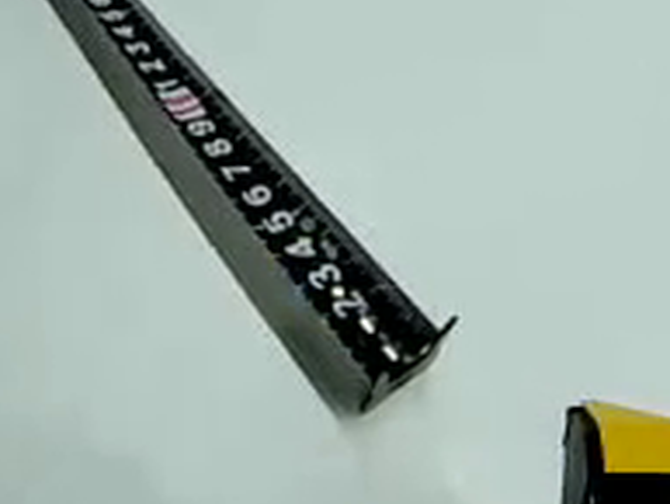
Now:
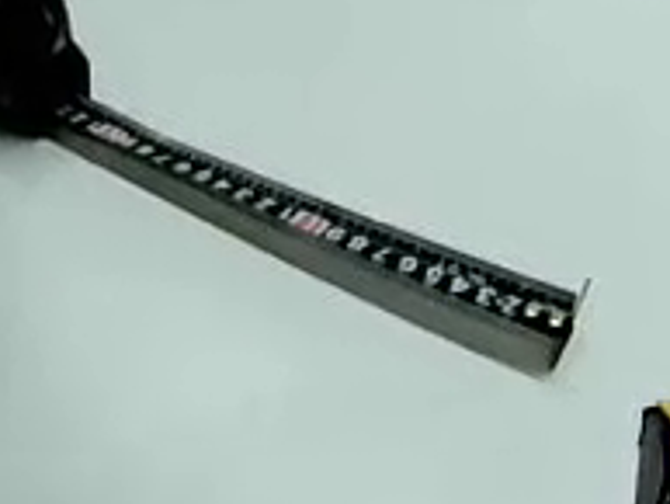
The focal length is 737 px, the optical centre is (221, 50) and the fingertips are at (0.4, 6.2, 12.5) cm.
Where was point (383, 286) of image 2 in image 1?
[219, 211]
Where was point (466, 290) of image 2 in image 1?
[307, 258]
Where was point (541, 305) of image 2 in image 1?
[385, 324]
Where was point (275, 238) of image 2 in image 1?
[143, 107]
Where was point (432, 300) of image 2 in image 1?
[263, 253]
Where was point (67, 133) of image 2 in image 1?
out of view
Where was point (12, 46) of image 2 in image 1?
out of view
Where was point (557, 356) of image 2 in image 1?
[373, 398]
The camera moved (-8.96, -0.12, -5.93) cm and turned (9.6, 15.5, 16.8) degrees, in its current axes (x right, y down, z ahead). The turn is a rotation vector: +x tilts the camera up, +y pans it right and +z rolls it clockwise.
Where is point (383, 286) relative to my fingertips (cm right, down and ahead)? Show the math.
Same point in image 1: (219, 211)
Lens distortion: noticeable, but triangulation still works here
Without the rotation = (219, 211) rotated by (-9.6, -15.5, -16.8) degrees = (82, 376)
Disparity in x = 82 − 383 = -301 px
Pixels from centre = 82 − 221 = -139 px
Depth = (focal length × move right − pixels from centre × move ahead) / disparity = (737 × (-8.96) − (-139) × (-5.93)) / (-301) = (-6603.52 − 824.27) / (-301) = -7427.79 / (-301) = 24.7 cm
Right of the camera ≈ 5.7 cm
Down from the camera ≈ 8.3 cm
Offset = (right, down, depth) − fingertips = (5.7, 8.3, 24.7) − (0.4, 6.2, 12.5) = (5.3, 2.1, 12.2) cm
Would closing now pinch that exact spot? no
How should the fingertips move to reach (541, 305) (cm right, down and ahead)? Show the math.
Same point in image 1: (385, 324)
Lens distortion: too large to triangulate
Estimated depth ≈ 21.6 cm
Right of the camera ≈ 10.5 cm
Down from the camera ≈ 8.4 cm
Offset = (right, down, depth) − fingertips = (10.5, 8.4, 21.6) − (0.4, 6.2, 12.5) = (10.1, 2.2, 9.1) cm
Would closing now pinch that exact spot? no
